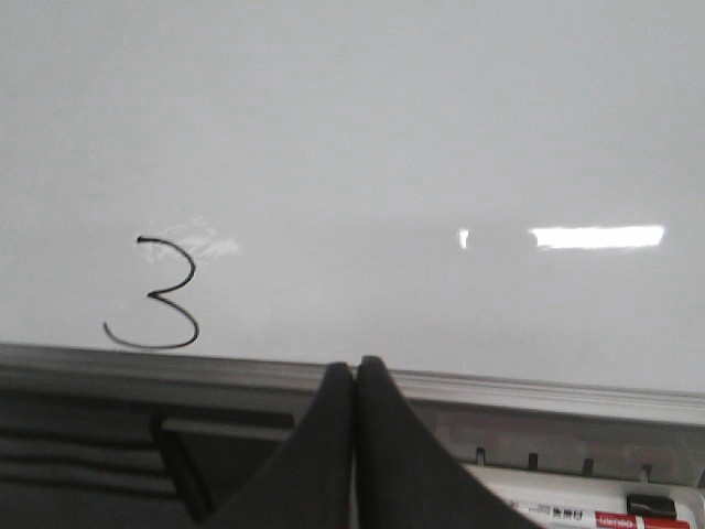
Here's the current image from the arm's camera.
At what distance from the camera does pixel (442, 507) appear? Give it in cm. Tell me briefly.
Roughly 6.4 centimetres.
How far is pixel (39, 311) located from pixel (442, 507)? Give it in cm. Tell me briefly.
approx 43.7 centimetres
When you look at this photo, can you tell me which of the two, pixel (533, 52) or pixel (99, 370), is positioned farther away from the camera that took it? Tell me briefly.
That's pixel (99, 370).
Give the depth of pixel (39, 311) relative to the camera. Give it in cm. Tell me briefly.
41.9 centimetres.
Guess how far pixel (671, 67) is from the lens. Give it in cm. Tell me briefly.
Roughly 29.3 centimetres.
Find the distance between pixel (68, 191) and the camera. Give it in cm. Tell me briefly.
Somewhere near 40.6 centimetres.
Estimate the camera's range to pixel (404, 103). Give it in cm. Tell me briefly.
33.3 centimetres, roughly.
